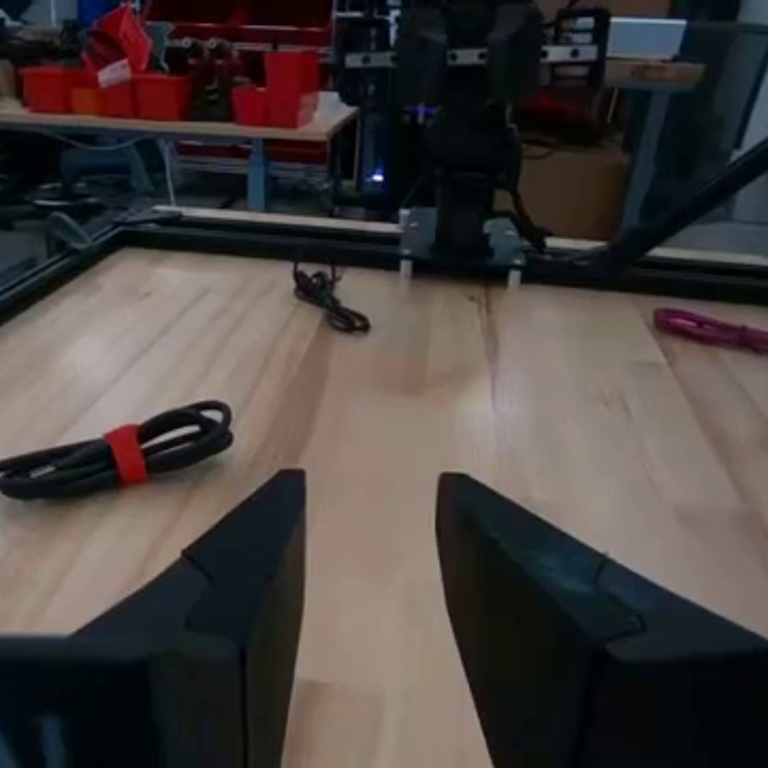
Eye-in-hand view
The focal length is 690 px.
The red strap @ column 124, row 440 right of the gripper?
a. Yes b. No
b
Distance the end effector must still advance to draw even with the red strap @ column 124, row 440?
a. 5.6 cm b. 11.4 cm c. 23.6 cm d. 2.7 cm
c
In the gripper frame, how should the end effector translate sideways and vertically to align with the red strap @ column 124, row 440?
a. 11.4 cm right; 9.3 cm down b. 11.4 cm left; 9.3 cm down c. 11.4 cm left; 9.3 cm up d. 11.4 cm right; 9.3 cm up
b
